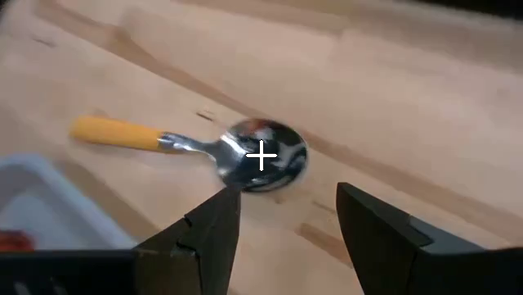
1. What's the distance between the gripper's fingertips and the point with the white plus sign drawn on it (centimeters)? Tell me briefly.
About 4.1 cm.
